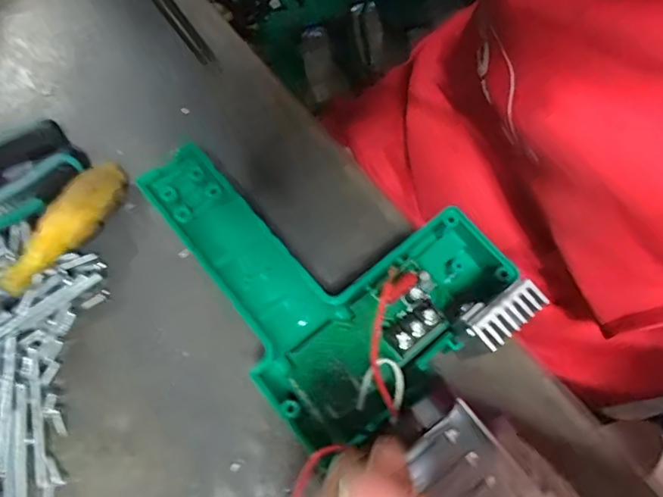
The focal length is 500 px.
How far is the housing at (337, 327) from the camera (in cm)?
23.4
